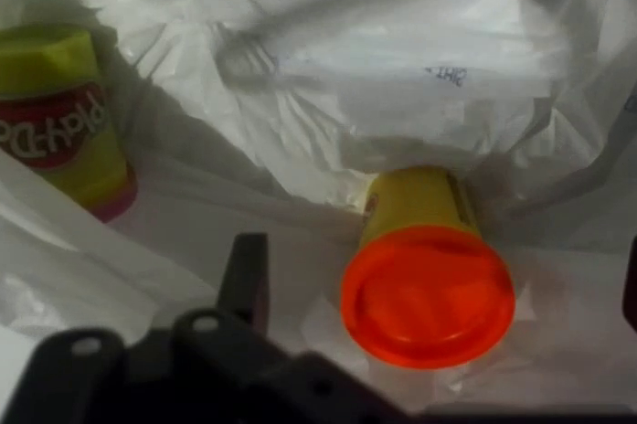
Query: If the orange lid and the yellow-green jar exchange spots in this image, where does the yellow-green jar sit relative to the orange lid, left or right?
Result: Right
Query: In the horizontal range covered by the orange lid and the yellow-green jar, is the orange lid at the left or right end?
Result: Right
